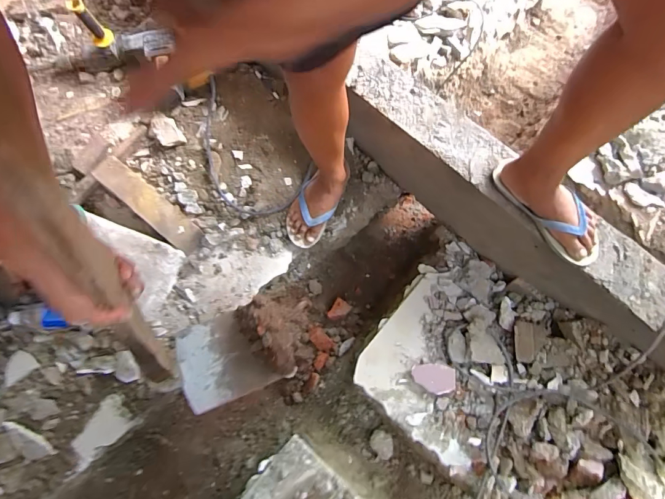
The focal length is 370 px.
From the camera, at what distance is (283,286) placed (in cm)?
106.7

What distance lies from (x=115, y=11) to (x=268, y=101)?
0.688 m

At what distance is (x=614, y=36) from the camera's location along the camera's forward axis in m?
0.442

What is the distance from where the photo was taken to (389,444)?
99.3 cm

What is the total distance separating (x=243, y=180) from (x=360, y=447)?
79.0cm

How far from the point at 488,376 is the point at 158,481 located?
88.3 cm

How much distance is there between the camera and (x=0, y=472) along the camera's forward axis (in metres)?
0.833

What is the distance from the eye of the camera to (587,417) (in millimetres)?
791

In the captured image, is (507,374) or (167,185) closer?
(507,374)

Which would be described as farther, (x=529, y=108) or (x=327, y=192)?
(x=529, y=108)

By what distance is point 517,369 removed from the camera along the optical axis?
2.887 feet

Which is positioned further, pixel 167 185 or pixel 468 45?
pixel 468 45

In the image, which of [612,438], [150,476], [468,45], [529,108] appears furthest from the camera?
[529,108]

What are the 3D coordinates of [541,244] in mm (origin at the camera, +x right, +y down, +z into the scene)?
(444, -11, 794)

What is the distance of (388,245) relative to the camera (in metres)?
1.197

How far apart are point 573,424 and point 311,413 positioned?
0.615 m

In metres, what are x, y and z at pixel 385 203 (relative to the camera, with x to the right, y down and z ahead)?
(0.157, -0.137, 1.108)

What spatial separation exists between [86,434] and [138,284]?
683mm

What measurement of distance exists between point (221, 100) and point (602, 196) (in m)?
1.121

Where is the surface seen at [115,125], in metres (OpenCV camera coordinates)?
(-0.678, -0.386, 1.168)

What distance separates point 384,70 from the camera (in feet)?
2.941

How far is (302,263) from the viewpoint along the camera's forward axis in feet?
3.520

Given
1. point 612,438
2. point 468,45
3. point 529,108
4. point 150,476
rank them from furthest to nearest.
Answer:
point 529,108, point 468,45, point 150,476, point 612,438
